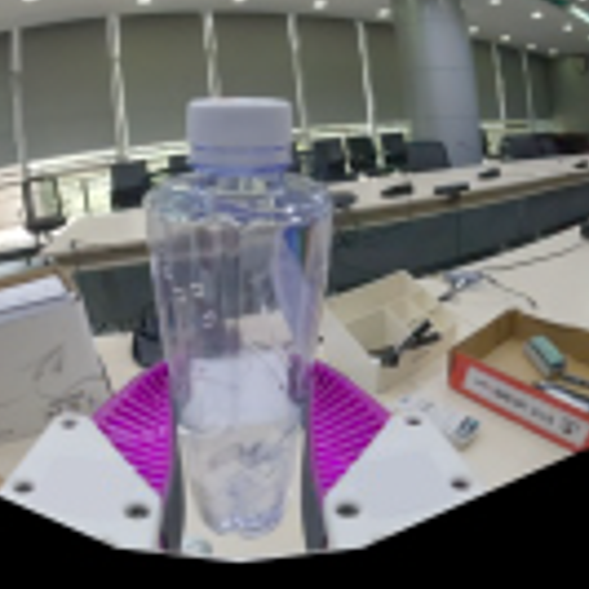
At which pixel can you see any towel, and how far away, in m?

not visible

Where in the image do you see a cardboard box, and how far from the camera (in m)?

column 546, row 378, 0.56 meters

